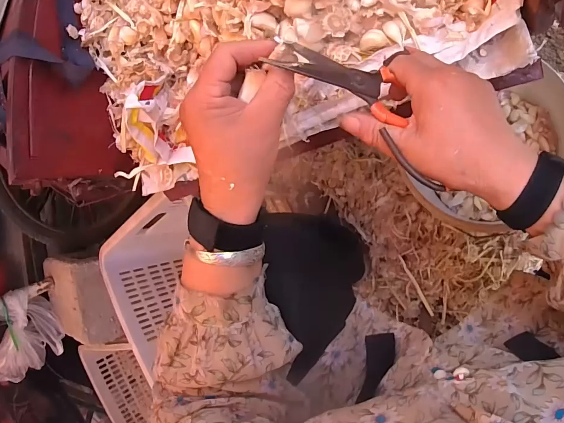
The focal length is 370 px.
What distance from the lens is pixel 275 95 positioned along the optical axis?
230 millimetres

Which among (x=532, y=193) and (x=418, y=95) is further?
(x=418, y=95)

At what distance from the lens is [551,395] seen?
16.5cm

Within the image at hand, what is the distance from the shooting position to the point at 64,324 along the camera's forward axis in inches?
30.74

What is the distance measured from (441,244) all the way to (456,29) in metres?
0.45

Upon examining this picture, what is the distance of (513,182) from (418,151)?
0.07 metres

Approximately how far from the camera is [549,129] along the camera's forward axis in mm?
477

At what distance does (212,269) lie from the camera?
0.846 feet

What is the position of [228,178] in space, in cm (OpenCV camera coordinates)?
(-3.5, -2.1, 23.7)

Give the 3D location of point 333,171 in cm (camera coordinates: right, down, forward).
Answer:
(10.1, -7.8, 72.8)

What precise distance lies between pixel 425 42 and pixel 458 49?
32mm

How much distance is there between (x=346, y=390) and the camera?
349mm

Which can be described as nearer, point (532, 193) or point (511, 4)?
point (532, 193)

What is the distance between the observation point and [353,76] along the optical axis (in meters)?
0.24

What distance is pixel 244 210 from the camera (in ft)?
0.82

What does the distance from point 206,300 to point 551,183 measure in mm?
252

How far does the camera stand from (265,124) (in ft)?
0.77

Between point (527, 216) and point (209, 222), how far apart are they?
8.30 inches

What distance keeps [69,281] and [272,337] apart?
2.079 feet

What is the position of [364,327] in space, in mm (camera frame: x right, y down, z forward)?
(87, 129, 393)
